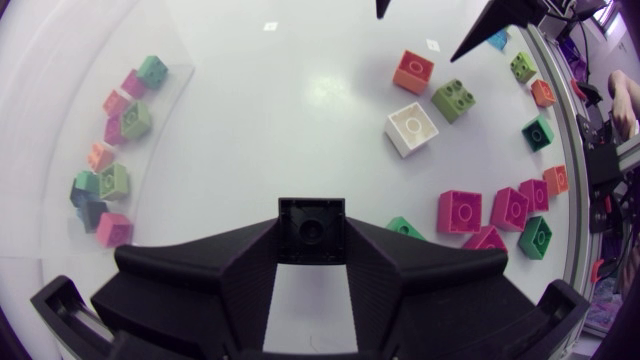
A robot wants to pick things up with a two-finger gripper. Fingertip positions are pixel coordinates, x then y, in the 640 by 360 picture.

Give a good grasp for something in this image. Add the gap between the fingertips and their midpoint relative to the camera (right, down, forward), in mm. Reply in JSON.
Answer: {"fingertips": [[437, 254], [468, 179]], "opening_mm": 69, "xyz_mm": [117, 42, 153]}

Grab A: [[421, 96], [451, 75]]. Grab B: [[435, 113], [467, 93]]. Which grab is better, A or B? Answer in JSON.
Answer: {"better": "B", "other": "slips"}

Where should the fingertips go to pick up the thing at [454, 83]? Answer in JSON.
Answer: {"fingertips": [[436, 84], [469, 120]]}

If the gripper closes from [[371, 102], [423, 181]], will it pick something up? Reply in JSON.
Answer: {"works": true}

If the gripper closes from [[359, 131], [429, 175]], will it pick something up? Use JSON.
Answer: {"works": false, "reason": "slips"}

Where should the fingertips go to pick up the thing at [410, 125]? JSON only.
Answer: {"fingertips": [[373, 112], [438, 157]]}

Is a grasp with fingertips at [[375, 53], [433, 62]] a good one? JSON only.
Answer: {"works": false, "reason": "slips"}

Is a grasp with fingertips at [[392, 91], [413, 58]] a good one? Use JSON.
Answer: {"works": true}

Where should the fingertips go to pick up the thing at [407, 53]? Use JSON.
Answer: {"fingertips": [[379, 74], [439, 80]]}

